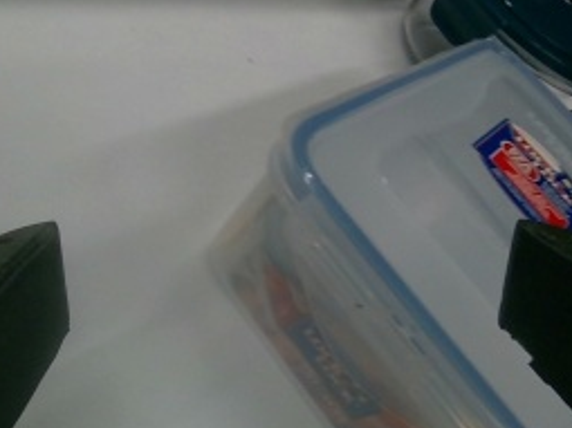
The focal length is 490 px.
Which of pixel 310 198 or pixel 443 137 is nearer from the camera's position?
pixel 310 198

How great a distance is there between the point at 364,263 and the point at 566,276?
51 mm

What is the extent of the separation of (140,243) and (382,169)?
86 millimetres

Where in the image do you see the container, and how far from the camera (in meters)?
(434, 234), 0.144 meters

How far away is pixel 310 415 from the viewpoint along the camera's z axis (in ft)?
0.569

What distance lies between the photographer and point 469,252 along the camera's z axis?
0.147 metres

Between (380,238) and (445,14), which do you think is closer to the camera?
(380,238)

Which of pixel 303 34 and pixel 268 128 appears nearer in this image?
pixel 268 128

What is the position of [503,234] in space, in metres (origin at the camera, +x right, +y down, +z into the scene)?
(0.068, 0.006, 0.161)

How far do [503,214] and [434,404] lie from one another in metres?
0.070

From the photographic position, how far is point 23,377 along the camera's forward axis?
0.239 feet

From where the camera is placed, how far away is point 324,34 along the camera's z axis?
311 mm

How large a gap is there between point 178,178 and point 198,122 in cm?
3.4

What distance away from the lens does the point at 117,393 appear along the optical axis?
141mm

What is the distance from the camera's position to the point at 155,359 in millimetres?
152

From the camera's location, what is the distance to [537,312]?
8.9 cm

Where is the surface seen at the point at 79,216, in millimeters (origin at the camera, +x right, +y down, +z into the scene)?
(-71, 1, 161)

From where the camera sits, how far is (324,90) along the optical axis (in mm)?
278
